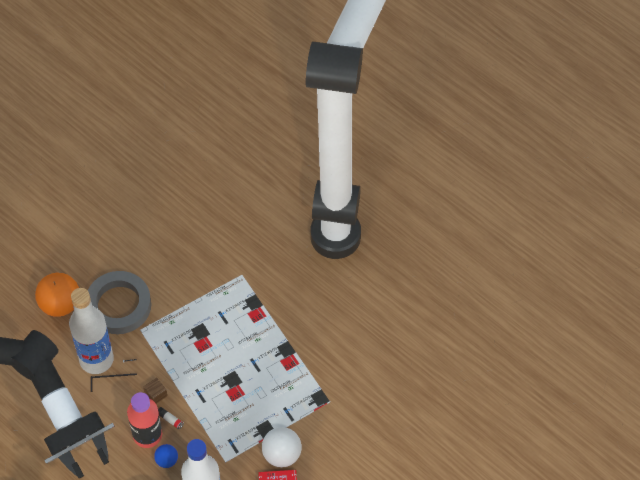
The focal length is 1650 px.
Say the depth of the ball at pixel (281, 447). (Unit: meters) A rough figure will do.
Approximately 2.7 m

What is the distance between the camera and the block at pixel (155, 390)? (Unit: meters) A rough figure will do.
Approximately 2.8 m

Work out how far the surface at (396, 305) is from the camera's viewpoint. (Unit: meters) A rough figure will do.
Approximately 2.9 m

What's the depth to the surface at (346, 133)? (Unit: meters) A rough figure will do.
Approximately 2.6 m

Estimate the distance between the camera and the surface at (435, 475). (Unit: meters) A rough figure will do.
Approximately 2.8 m

